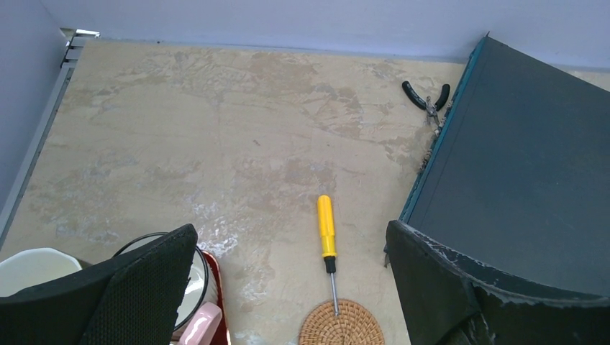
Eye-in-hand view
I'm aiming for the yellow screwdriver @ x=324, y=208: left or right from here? right
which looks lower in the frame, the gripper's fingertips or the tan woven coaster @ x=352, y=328 In the frame, the tan woven coaster @ x=352, y=328 appears lower than the gripper's fingertips.
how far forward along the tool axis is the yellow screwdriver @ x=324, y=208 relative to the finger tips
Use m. Estimated 0.156 metres.
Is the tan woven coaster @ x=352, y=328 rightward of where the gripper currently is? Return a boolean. True
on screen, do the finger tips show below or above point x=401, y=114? The finger tips appear below point x=401, y=114 in the photo.
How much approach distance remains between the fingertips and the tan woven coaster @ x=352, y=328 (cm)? 2.5 centimetres.
